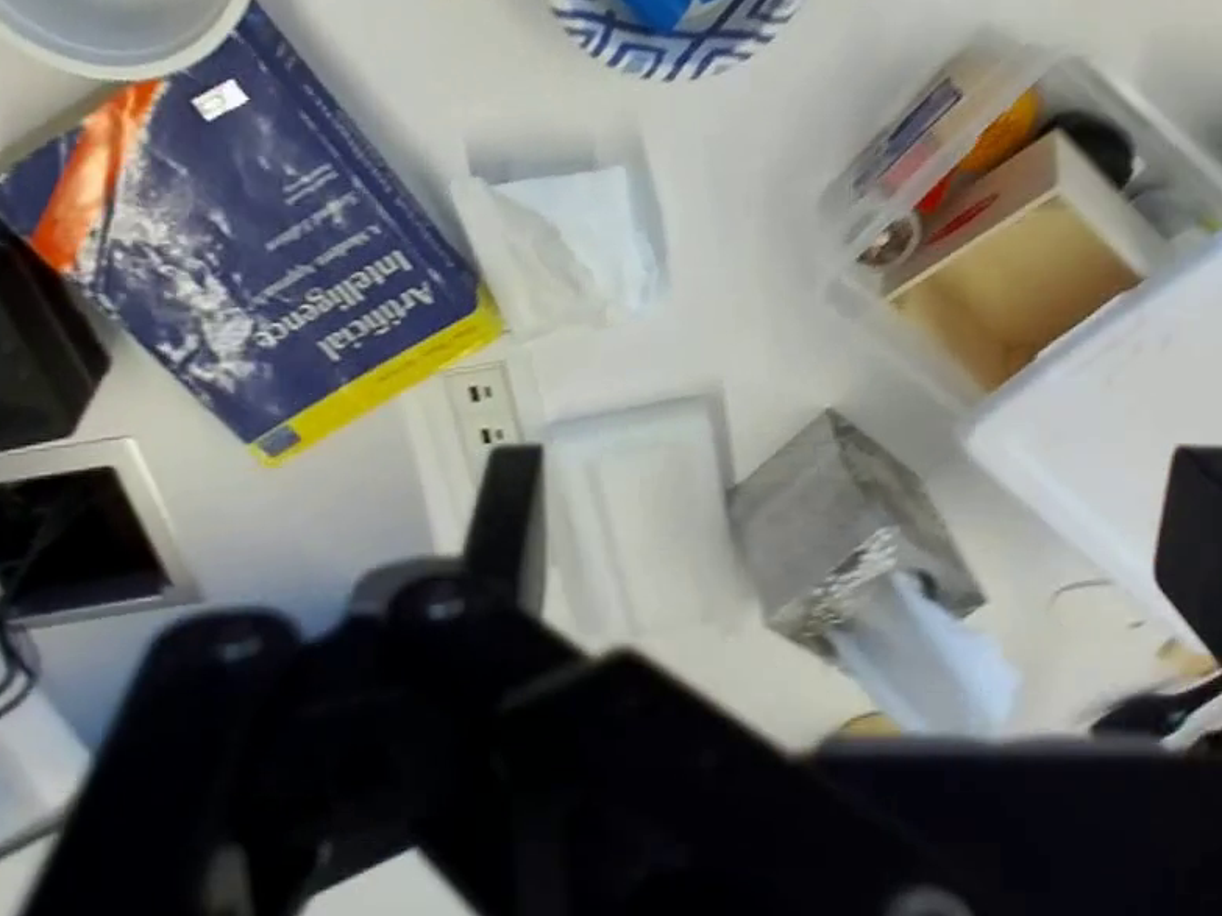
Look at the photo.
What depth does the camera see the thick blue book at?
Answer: Roughly 65.1 cm.
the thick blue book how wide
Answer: Roughly 24.0 cm.
